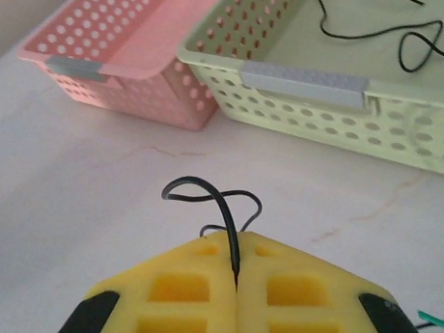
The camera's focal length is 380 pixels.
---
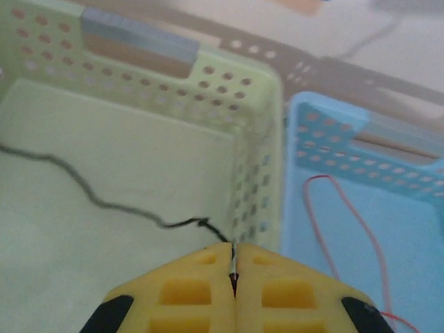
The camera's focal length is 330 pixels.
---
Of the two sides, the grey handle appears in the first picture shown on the right.
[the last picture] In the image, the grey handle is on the left.
